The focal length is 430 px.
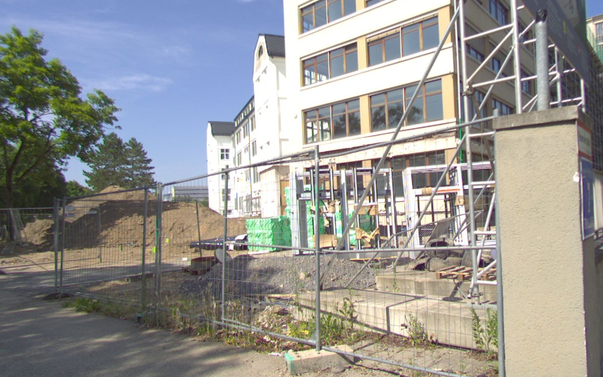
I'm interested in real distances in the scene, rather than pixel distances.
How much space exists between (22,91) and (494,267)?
23.7 meters

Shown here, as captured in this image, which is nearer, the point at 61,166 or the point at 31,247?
the point at 31,247

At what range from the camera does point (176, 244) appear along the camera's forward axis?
66.6 ft

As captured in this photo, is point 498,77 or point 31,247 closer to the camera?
point 498,77

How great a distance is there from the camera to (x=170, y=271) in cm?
1327

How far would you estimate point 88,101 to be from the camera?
2550cm

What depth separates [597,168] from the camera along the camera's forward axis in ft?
7.87

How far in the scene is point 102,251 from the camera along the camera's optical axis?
20832 mm

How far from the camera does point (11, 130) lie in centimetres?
2207

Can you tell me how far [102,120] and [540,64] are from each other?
26642mm

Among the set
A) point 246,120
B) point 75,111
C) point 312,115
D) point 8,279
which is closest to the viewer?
point 8,279

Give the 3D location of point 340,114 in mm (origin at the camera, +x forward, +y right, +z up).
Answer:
(29634, 2762, 4937)

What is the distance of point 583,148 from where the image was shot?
2.42 metres

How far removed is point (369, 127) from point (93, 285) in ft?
68.0

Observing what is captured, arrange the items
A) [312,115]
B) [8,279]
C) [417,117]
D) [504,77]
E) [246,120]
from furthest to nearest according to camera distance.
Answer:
[246,120]
[417,117]
[312,115]
[8,279]
[504,77]

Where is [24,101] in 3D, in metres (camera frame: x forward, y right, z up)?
(25.74, -15.76, 4.83)

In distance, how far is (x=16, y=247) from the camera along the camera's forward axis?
22977mm

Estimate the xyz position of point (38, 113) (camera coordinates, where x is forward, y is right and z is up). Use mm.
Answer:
(24147, -14049, 3902)

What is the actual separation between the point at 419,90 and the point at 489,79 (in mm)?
845

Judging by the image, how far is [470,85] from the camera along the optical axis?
4.35m

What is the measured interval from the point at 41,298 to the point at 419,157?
70.5ft

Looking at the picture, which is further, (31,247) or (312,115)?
(312,115)

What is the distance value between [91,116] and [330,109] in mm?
14842
